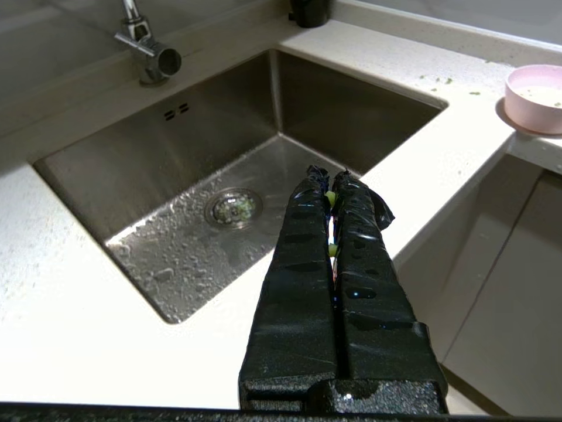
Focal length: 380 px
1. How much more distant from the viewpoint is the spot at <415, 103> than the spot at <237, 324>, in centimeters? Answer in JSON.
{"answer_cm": 28.0}
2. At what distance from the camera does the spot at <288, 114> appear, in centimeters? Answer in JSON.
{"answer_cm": 85.7}
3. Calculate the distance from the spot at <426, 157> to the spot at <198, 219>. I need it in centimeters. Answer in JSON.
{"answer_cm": 43.6}
